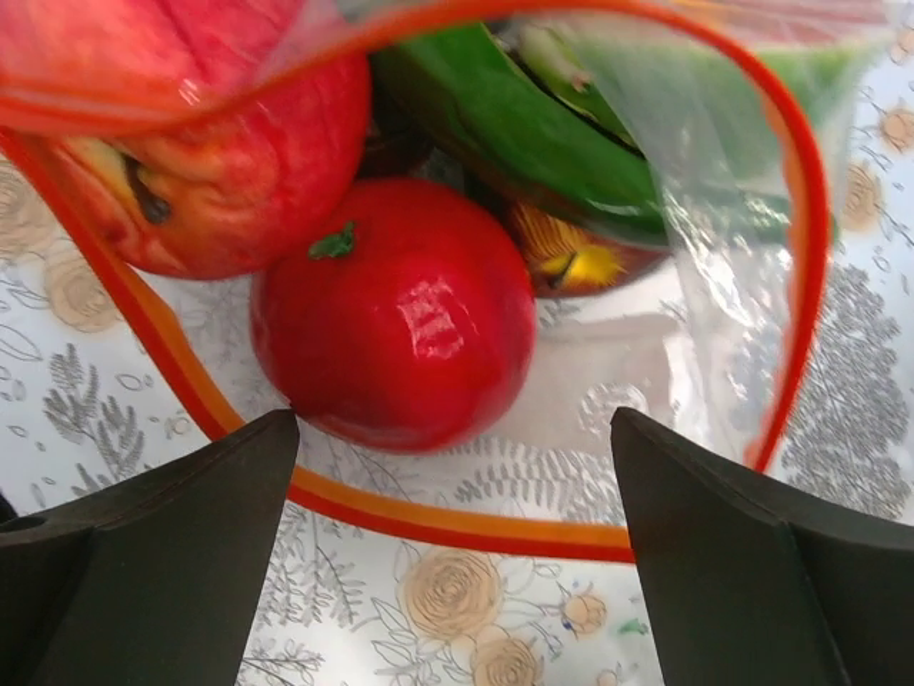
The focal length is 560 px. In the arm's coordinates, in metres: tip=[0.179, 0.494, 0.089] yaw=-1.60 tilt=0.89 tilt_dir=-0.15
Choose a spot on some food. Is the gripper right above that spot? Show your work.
Food: pixel (394, 325)
Spot straight below the gripper: (452, 421)
Offset right in the image ≈ -0.016 m
Offset up in the image ≈ 0.025 m
Image right, in the arm's axes = (cos(yaw), sin(yaw)) = (cos(-1.60), sin(-1.60)) = (-0.029, -1.000)
Image up, in the arm's axes = (-sin(yaw), cos(yaw)) = (1.000, -0.029)
Move = offset right * image right + offset up * image up = -0.016 * (-0.029, -1.000) + 0.025 * (1.000, -0.029) = (0.025, 0.015) m
Target = tip + move = (0.179, 0.494) + (0.025, 0.015) = (0.204, 0.509) m
Length of the move = sqrt(0.025^2 + 0.015^2) = 0.029 m
Lined up (within 0.02 m)? 0.029 >= 0.02, so no
